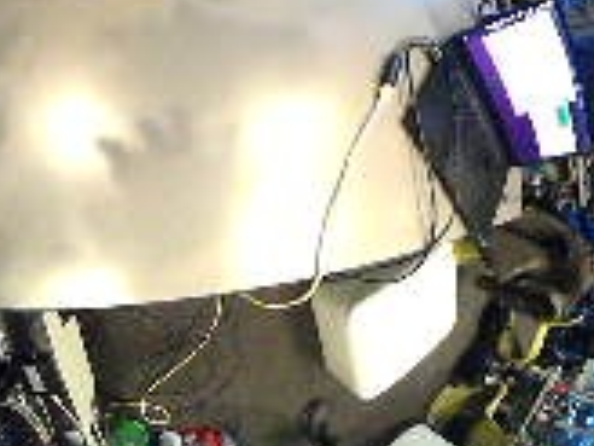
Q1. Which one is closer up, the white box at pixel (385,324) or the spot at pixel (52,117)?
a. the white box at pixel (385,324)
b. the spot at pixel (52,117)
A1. b

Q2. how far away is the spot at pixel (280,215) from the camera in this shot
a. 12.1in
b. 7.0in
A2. a

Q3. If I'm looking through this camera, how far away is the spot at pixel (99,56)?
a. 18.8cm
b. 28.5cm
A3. a

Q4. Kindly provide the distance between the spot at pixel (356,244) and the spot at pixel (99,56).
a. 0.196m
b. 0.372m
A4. b

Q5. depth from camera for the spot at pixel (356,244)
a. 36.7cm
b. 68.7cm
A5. a

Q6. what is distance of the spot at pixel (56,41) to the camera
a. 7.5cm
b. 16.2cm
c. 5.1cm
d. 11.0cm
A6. b

